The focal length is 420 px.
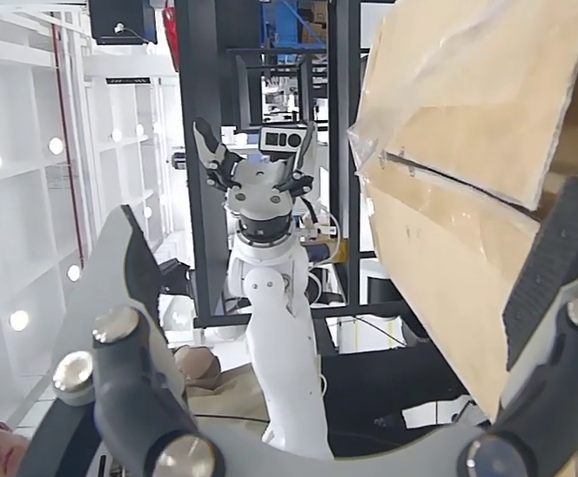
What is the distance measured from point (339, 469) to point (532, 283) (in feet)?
0.173

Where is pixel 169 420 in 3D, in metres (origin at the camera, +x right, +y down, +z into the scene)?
(-0.018, 0.028, 0.075)

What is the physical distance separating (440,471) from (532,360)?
2.7 cm

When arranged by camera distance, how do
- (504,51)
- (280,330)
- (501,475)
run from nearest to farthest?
1. (501,475)
2. (504,51)
3. (280,330)

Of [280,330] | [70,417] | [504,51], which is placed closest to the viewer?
[70,417]

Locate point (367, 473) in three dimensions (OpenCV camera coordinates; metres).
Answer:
(0.011, 0.034, 0.066)

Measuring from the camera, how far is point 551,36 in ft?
0.355

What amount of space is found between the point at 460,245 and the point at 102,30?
3.444m

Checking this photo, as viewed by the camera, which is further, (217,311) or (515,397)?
(217,311)

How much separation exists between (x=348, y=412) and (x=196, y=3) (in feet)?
2.699

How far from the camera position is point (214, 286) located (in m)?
0.922

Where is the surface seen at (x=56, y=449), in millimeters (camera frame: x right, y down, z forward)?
(-38, 34, 81)

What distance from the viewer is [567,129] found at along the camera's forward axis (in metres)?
0.119

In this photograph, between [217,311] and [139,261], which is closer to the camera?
[139,261]

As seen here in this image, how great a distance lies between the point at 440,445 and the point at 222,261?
0.959m

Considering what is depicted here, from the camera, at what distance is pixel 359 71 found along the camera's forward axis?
2.503ft

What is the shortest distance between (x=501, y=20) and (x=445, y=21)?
5.6cm

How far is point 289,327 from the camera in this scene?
22.80 inches

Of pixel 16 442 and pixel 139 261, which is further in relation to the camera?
pixel 16 442

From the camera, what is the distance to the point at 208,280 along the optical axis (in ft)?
2.920

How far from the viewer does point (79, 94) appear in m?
4.690

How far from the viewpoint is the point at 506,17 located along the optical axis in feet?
0.428

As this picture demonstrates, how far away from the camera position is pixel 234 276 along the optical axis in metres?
0.570
